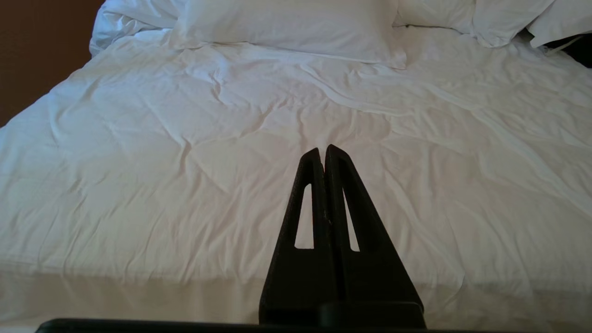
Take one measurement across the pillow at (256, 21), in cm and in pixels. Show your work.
Actual size: about 75.2 cm
Opposite edges: (180, 15), (393, 34)
Size in pixels = sqrt((393 - 180)^2 + (34 - 15)^2) = 214 px
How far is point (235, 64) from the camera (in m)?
0.93
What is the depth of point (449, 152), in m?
0.60
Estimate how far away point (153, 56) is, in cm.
99.4
